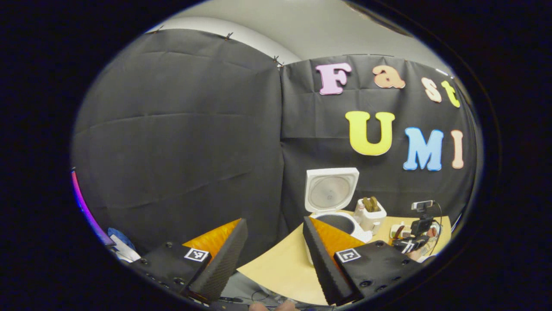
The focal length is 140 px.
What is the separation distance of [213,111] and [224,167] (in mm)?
361

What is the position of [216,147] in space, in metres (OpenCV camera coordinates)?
(-0.322, -0.062, 0.690)

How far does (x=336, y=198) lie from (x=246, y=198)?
558 millimetres

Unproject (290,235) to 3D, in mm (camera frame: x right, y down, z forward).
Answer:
(72, 452, 609)

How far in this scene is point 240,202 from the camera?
81.9 centimetres

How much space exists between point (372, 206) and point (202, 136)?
3.266 feet

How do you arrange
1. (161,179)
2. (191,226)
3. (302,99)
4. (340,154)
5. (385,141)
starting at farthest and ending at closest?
(302,99), (340,154), (385,141), (191,226), (161,179)

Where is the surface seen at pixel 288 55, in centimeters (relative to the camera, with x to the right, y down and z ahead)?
(24.4, -242.4, 210.2)

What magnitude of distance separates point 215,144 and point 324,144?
0.73m

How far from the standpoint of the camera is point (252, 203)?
0.90 metres

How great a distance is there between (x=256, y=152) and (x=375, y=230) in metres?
0.94

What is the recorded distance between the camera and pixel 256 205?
935mm

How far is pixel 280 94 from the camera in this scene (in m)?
1.13

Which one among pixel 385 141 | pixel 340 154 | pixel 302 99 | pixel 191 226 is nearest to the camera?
pixel 191 226

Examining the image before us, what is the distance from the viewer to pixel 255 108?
908mm

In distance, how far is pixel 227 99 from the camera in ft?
2.35

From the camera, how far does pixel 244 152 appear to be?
84.8cm

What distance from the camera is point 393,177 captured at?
69.1 cm

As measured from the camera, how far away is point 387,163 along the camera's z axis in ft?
2.32

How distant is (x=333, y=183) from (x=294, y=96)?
870 mm

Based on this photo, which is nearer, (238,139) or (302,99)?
(238,139)

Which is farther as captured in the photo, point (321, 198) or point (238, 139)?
point (238, 139)

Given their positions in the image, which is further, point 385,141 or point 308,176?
point 385,141
